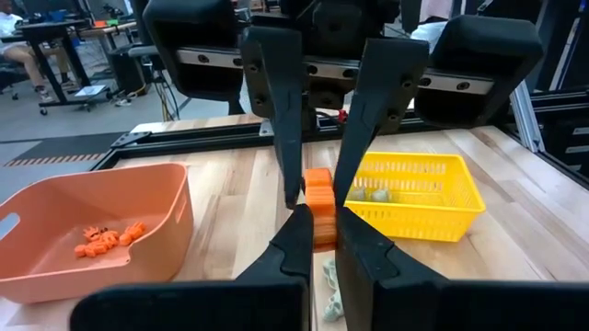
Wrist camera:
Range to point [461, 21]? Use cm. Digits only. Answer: 13.6
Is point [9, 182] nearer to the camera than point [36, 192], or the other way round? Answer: point [36, 192]
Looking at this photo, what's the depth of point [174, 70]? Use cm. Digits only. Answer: 16.6
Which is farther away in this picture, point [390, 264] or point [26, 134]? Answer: point [26, 134]
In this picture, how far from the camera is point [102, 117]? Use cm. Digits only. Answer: 334.3
